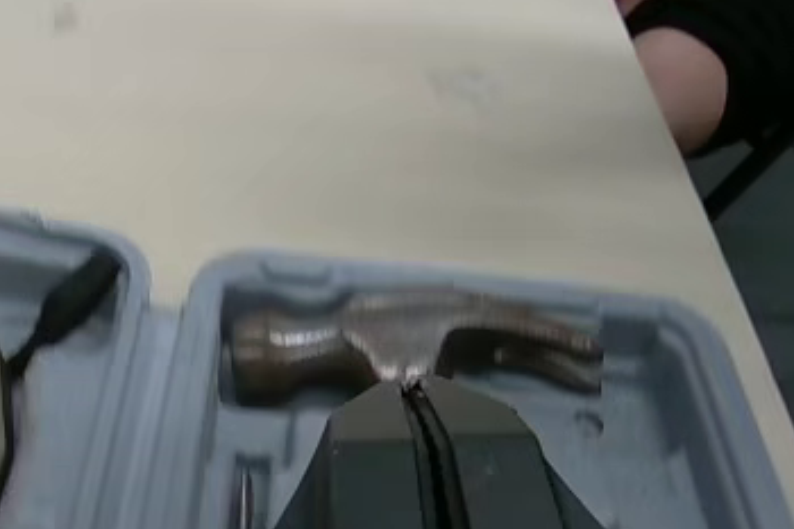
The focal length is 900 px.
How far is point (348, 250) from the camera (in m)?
0.223
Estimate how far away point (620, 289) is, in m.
0.226
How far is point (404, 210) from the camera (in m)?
0.237
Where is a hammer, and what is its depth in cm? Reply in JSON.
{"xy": [407, 334], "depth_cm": 19.3}
